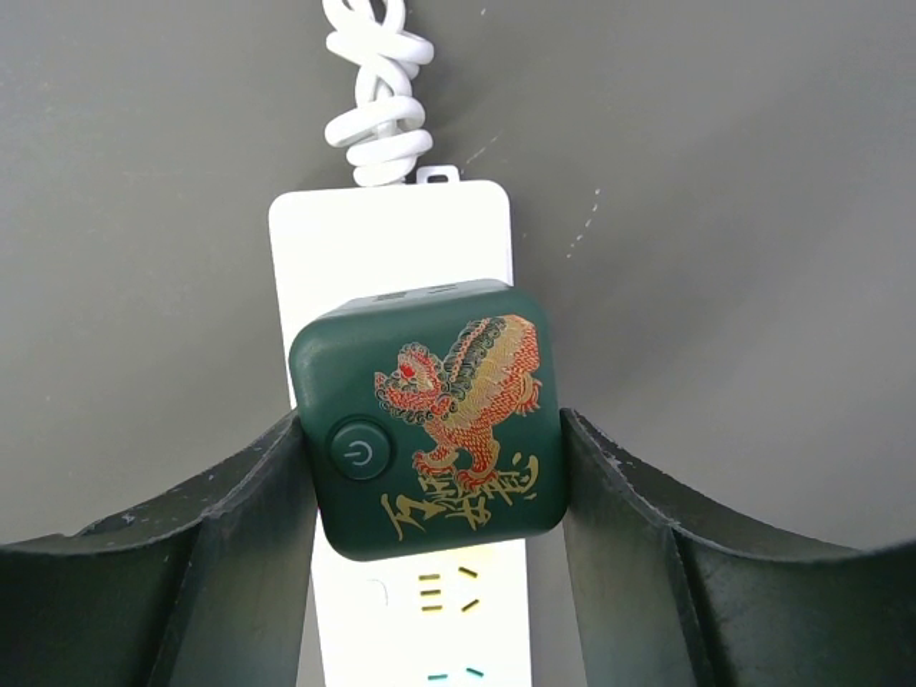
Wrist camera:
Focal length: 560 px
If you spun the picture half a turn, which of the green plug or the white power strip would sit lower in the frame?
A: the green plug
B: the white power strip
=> A: the green plug
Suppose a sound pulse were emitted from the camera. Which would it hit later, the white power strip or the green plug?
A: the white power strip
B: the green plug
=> A: the white power strip
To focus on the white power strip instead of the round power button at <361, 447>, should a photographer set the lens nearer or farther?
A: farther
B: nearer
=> A: farther
